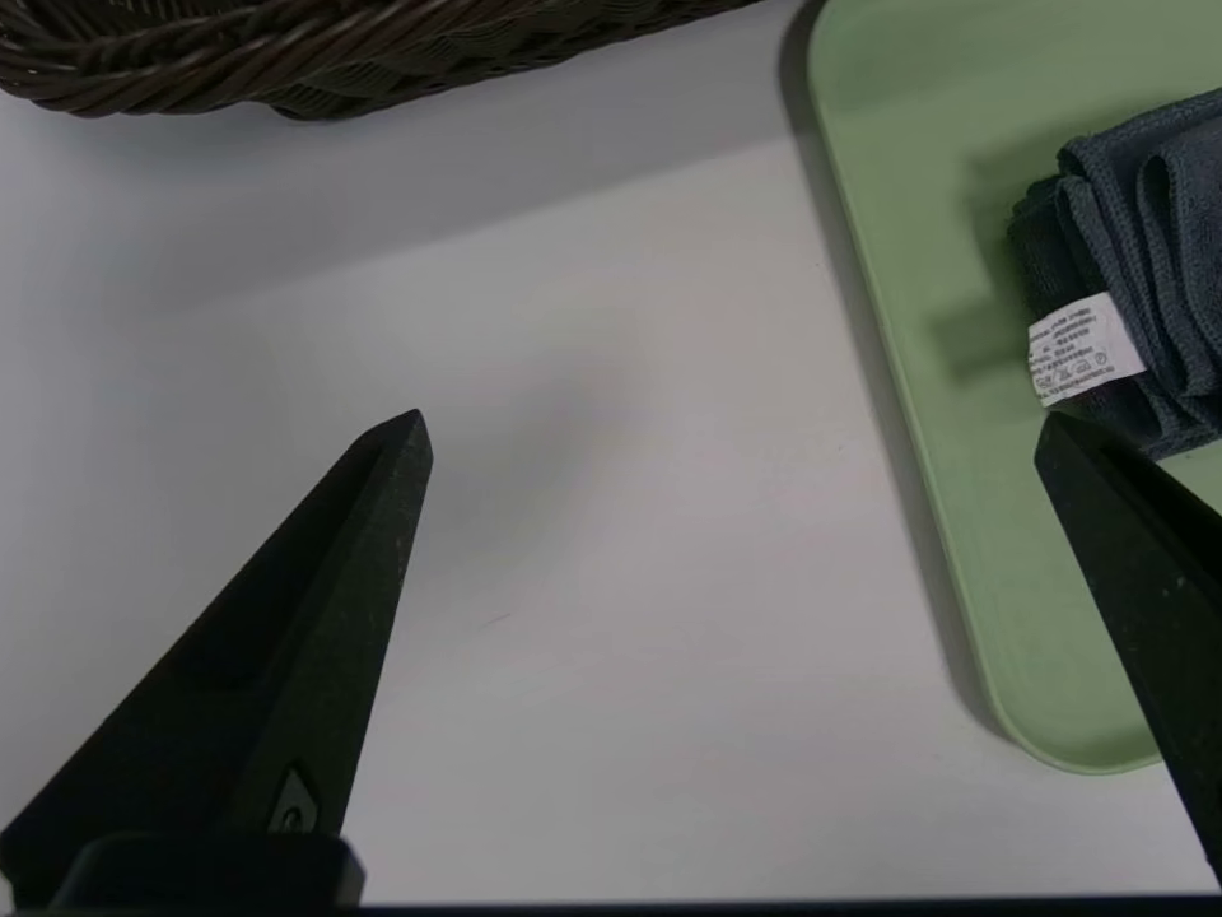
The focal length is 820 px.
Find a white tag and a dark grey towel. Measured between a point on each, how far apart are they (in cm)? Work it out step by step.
White tag: pixel (1083, 354), depth ≈ 23.4 cm
Dark grey towel: pixel (1202, 214), depth ≈ 22.3 cm
Difference in the image plane ≈ 4.6 cm
Depth difference = 23.4 - 22.3 = 1.1 cm
Distance = √(difference in the image plane² + depth difference²) = √(4.6² + 1.1²) = 4.7 cm
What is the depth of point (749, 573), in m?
0.270
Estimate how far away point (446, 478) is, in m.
0.276
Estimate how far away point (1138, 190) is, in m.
0.226
